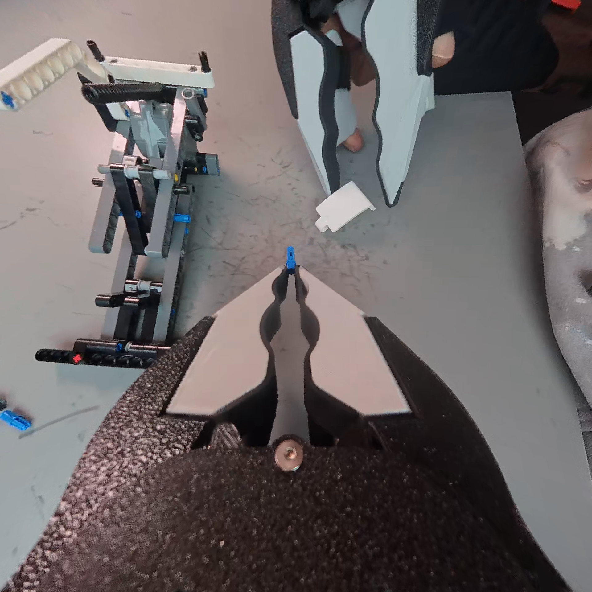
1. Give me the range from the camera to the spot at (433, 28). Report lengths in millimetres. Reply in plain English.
The distance from the camera to the spot at (433, 28) comes out to 112 mm.
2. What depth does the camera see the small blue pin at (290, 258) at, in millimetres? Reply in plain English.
From the lens, the small blue pin at (290, 258) is about 147 mm away.
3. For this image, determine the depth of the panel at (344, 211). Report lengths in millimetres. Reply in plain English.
From the lens, the panel at (344, 211) is about 179 mm away.
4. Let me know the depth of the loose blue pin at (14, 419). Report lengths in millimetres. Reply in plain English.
The distance between the lens and the loose blue pin at (14, 419) is 142 mm.
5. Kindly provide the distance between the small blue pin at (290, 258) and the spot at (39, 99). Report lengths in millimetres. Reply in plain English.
In the real scene, the small blue pin at (290, 258) and the spot at (39, 99) are separated by 283 mm, point to point.
